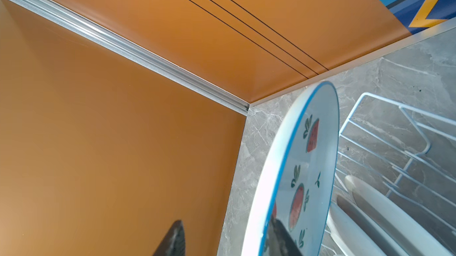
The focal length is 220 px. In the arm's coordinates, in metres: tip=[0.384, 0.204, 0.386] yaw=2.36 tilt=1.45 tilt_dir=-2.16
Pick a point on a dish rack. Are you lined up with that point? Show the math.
Dish rack: at (410, 158)
Where the gripper would land if lowered vertically: (264, 242)
Offset right in the picture ≈ 0.004 m
Offset up in the picture ≈ 0.173 m
Picture right, in the arm's axes = (cos(yaw), sin(yaw)) = (cos(2.36), sin(2.36)) = (-0.710, 0.704)
Picture up, in the arm's axes = (-sin(yaw), cos(yaw)) = (-0.704, -0.710)
Move = offset right × picture right + offset up × picture up = 0.004 × (-0.710, 0.704) + 0.173 × (-0.704, -0.710) = (-0.125, -0.120) m
Goal = tip + move = (0.384, 0.204) + (-0.125, -0.120) = (0.259, 0.084) m
Distance to move = √((-0.125)² + (-0.120)²) = 0.173 m
Lined up (within 0.02 m)? 0.173 ≥ 0.02, so no
